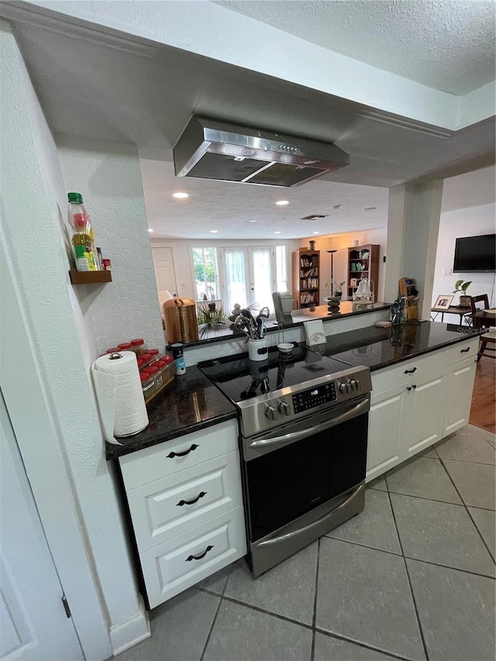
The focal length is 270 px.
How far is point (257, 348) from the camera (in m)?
1.596
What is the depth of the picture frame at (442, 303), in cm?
443.8
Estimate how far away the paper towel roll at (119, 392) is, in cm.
92.7
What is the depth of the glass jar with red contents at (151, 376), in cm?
125.7
